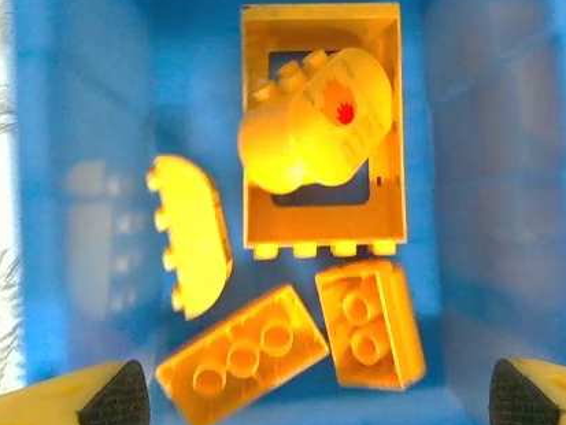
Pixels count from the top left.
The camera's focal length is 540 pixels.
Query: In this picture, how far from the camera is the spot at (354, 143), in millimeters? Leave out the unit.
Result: 203
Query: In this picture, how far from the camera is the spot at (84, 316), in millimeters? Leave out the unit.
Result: 147
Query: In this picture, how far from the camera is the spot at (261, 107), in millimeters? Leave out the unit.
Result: 208
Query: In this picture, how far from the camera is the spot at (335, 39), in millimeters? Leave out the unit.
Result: 228
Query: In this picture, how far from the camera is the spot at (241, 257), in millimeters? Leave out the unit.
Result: 240
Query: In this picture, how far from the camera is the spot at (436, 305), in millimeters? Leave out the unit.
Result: 244
